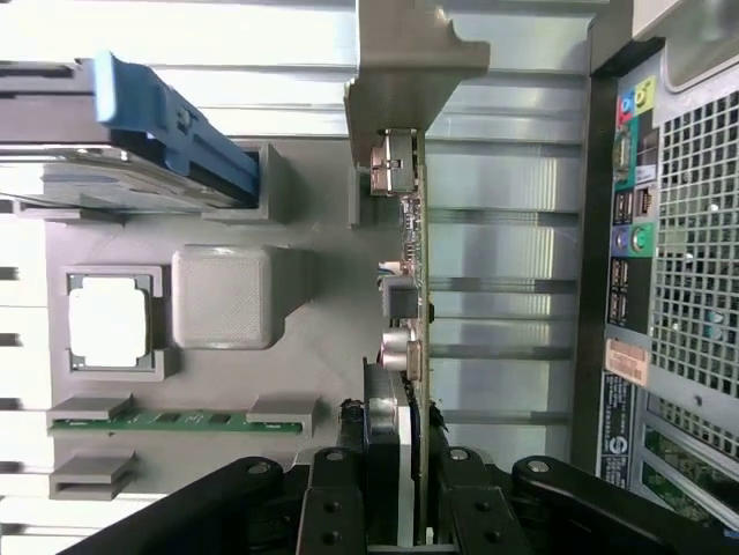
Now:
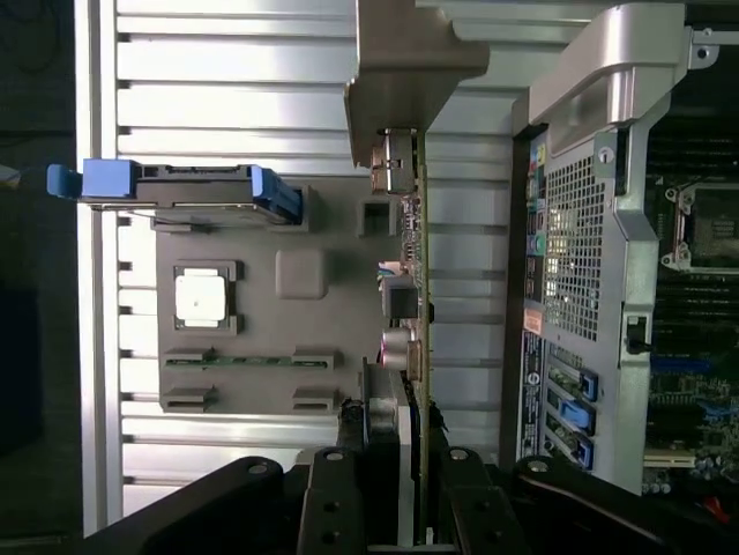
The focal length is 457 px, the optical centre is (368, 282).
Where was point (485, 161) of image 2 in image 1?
[542, 114]
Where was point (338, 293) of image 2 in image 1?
[321, 312]
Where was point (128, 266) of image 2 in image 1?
[12, 273]
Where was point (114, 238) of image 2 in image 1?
out of view
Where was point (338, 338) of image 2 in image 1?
[322, 380]
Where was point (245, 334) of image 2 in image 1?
[179, 377]
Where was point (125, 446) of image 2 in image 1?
[6, 540]
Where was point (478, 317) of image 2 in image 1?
[529, 349]
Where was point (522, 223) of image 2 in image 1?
[605, 208]
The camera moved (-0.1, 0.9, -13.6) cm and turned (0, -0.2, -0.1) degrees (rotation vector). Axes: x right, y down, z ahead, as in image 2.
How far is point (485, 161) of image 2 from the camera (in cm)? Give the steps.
Same point in image 1: (542, 114)
Lens distortion: small
Corrected for the turn = (542, 114) rotated by (0, 0.2, 0.1) degrees = (544, 114)
Parallax in x = 544 - 485 = 59 px
Pixels from centre = 544 - 368 = 176 px
Depth = (focal length × move right - pixels from centre × move ahead) / parallax = (457 × (-0.1) - 176 × (-13.6)) / 59 = (-45.7 - (-2393.6)) / 59 = 2347.9 / 59 = 39.8 cm
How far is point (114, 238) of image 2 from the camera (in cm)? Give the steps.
Same point in image 1: out of view, so can't triangulate
Depth ≈ 40.5 cm
